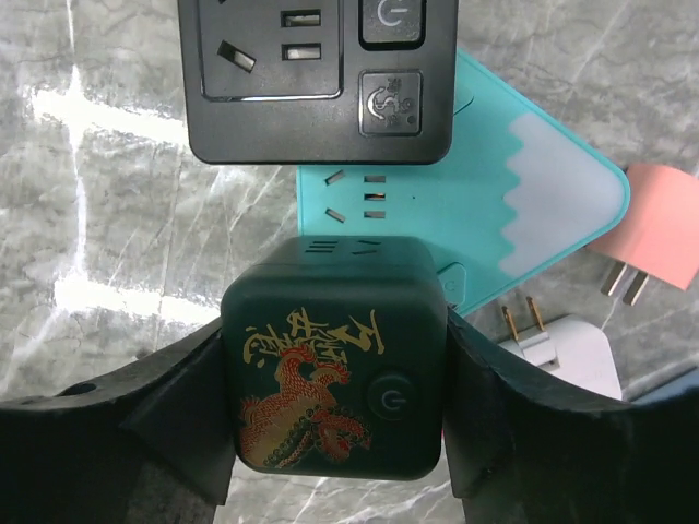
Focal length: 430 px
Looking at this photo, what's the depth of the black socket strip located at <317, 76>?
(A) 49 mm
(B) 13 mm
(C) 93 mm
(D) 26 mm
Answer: (C)
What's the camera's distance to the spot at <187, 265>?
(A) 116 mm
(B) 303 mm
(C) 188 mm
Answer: (C)
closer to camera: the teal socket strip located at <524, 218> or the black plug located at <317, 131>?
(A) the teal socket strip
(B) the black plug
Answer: (B)
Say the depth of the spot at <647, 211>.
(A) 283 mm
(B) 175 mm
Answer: (B)
